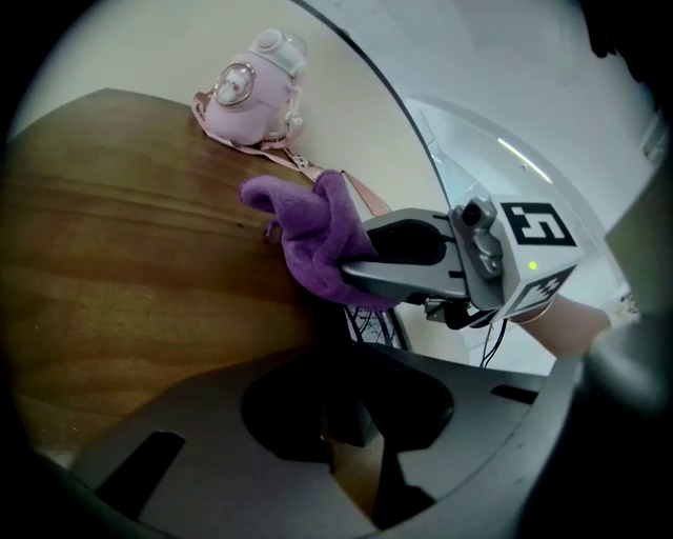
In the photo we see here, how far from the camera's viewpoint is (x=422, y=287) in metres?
0.106

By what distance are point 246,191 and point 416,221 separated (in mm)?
145

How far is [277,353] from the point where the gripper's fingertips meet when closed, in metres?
0.052

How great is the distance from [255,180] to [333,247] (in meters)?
0.072

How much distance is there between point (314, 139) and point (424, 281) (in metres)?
0.377

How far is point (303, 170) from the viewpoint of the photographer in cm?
27.2

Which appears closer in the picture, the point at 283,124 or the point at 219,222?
the point at 219,222

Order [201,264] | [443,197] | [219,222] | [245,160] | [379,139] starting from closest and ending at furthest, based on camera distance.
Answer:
[201,264] → [219,222] → [245,160] → [379,139] → [443,197]

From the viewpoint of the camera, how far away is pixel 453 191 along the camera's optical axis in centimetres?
278.2

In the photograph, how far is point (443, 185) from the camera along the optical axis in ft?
1.818

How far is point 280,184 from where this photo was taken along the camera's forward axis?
9.4 centimetres

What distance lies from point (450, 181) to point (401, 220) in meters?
4.013

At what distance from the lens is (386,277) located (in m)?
0.114

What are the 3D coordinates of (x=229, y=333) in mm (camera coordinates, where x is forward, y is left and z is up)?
(76, 62, -38)

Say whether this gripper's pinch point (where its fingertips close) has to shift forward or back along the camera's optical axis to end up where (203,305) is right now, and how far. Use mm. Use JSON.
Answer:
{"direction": "back", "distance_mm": 37}

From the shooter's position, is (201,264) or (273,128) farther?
(273,128)

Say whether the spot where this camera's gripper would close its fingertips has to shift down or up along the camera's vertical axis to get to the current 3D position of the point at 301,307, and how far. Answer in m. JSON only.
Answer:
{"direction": "up", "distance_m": 0.022}

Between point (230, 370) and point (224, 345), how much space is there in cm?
1.5

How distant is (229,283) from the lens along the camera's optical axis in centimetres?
9.1

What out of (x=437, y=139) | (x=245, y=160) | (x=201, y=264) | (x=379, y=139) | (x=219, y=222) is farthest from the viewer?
(x=437, y=139)

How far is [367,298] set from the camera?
130 millimetres

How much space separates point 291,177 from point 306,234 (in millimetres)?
182

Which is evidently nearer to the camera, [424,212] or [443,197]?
[424,212]

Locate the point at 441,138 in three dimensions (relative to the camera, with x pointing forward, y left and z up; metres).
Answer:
(2.612, -2.296, 2.918)

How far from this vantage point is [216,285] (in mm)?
84

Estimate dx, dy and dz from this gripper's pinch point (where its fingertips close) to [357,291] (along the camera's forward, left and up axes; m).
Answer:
(0.017, -0.006, 0.034)

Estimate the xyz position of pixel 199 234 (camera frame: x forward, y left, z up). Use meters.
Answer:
(0.090, 0.100, 0.024)
